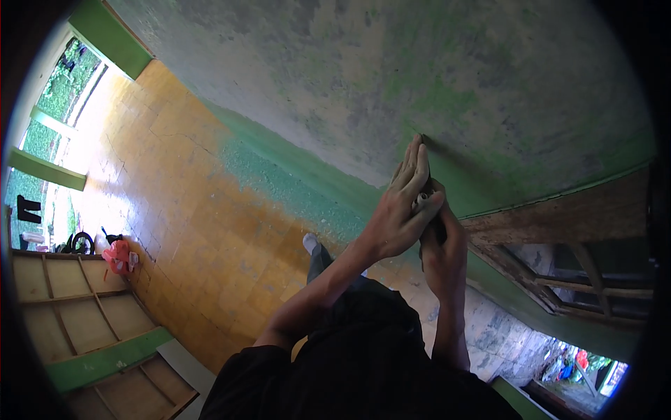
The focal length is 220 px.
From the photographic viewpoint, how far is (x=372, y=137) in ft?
1.24

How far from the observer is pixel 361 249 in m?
0.29

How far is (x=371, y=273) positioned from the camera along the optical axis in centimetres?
134.8

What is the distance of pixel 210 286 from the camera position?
4.720ft

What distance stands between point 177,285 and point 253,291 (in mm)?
770

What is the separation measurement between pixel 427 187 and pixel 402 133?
99 mm

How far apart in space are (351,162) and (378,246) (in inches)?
13.61

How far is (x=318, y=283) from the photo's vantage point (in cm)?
31.3

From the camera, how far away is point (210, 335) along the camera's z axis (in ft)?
4.42

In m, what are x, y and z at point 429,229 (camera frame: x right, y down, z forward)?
(0.120, 0.023, 0.256)

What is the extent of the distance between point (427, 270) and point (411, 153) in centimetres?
16.1

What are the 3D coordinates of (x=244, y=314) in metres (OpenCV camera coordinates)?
(-0.700, 0.796, 1.413)

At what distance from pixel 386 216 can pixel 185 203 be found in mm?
1813

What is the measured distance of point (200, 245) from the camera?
1.49m

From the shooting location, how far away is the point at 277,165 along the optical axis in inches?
61.35

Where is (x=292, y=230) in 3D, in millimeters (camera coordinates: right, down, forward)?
(-302, 134, 1486)

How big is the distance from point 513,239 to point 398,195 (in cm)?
33.3

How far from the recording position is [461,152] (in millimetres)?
251
